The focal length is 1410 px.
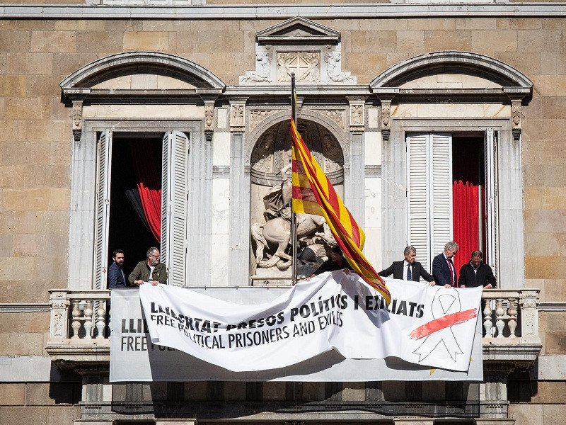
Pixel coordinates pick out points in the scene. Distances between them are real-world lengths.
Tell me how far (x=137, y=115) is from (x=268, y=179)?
2560 millimetres

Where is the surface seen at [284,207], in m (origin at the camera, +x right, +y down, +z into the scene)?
(0.02, -0.09, 24.53)

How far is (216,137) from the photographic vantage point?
79.9 ft

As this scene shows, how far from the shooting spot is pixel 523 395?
75.6ft

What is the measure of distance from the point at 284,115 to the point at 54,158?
4033 millimetres

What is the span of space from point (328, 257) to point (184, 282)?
2502 mm

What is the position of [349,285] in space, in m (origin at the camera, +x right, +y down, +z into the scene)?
(1.05, 1.15, 22.35)

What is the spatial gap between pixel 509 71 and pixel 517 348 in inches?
195

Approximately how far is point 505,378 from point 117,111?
316 inches

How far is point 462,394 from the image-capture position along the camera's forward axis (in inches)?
883

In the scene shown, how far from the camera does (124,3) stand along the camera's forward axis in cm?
2490

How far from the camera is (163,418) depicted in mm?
22486

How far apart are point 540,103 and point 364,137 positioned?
3.09 meters

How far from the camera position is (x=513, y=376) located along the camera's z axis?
75.6ft

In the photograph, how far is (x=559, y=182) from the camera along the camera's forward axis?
23.9 meters

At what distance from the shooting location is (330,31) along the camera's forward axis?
24541mm

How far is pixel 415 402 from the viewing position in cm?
2237

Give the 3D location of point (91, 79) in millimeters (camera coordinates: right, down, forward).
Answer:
(-3314, -2297, 24467)
